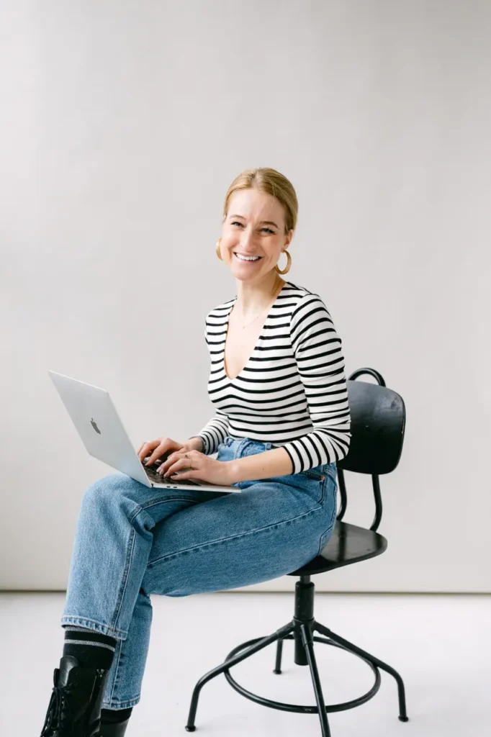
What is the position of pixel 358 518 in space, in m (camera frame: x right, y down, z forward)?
(0.41, 0.54, 2.54)

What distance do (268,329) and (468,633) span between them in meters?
1.35

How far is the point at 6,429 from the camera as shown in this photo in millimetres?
2438

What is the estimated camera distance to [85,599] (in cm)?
120

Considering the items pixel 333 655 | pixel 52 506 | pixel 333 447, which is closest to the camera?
pixel 333 447

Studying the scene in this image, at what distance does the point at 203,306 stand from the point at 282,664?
3.82ft

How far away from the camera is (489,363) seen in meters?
2.47

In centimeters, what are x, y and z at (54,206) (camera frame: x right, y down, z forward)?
(-64, -54, 236)

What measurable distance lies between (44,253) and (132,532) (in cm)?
140

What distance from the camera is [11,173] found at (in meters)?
2.34

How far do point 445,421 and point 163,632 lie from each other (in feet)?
3.90

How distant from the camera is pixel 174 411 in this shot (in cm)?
246

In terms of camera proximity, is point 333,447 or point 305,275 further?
point 305,275

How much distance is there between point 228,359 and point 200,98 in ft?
3.69

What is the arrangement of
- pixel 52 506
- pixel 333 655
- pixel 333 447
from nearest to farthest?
pixel 333 447
pixel 333 655
pixel 52 506

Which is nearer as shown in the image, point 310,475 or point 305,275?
point 310,475

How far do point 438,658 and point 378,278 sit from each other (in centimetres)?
122

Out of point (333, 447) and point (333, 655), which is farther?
point (333, 655)

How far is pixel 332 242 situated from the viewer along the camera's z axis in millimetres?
2402

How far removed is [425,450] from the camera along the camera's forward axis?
2494 mm

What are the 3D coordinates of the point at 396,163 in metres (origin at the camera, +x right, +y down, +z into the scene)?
(0.51, -0.69, 2.38)

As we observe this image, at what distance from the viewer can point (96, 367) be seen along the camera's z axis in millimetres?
2428

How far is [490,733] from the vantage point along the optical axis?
1.70 metres
